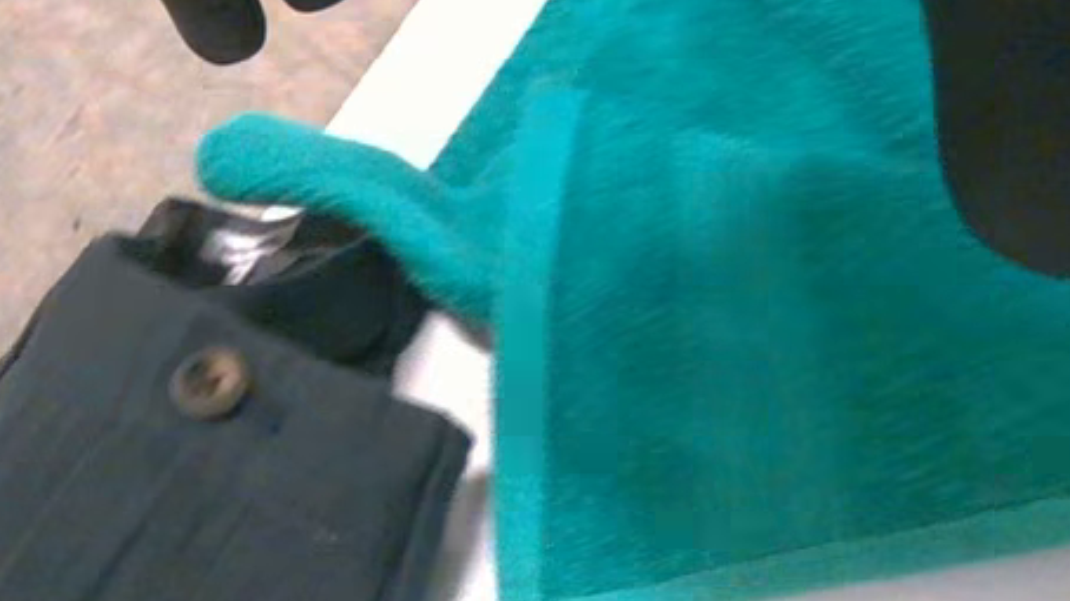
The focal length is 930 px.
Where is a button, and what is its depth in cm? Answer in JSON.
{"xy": [208, 385], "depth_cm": 23.0}
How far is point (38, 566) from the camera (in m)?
0.21
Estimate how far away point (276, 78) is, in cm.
69.3
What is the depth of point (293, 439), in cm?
22.8
